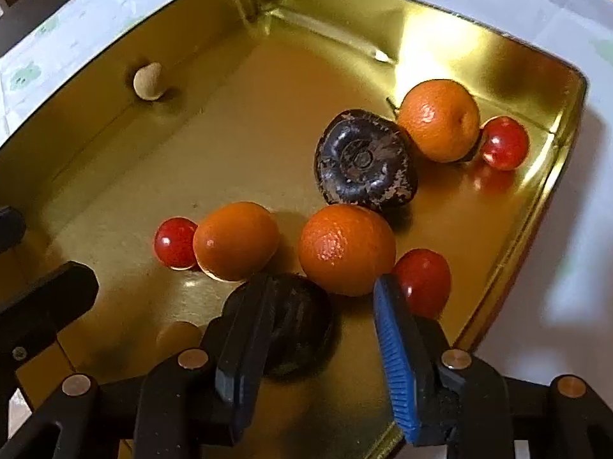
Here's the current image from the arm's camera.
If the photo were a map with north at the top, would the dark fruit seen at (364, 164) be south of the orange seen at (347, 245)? No.
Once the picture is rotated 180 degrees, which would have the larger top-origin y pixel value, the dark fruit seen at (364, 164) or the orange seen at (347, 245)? The dark fruit.
